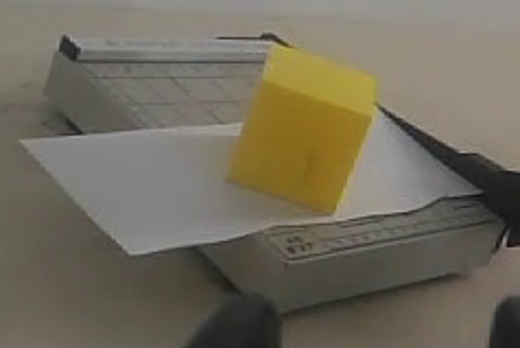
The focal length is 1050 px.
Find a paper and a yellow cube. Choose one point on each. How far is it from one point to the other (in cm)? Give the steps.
Paper: at (156, 187), depth ≈ 51.7 cm
Yellow cube: at (311, 108), depth ≈ 53.3 cm
Difference across the image ≈ 8.4 cm
Depth difference = 53.3 - 51.7 = 1.6 cm
Straight-line distance = sqrt(difference across the image^2 + depth difference^2) = sqrt(8.4^2 + 1.6^2) = 8.6 cm
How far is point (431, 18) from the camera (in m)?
1.068
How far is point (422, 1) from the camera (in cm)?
105.1
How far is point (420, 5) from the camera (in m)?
1.052
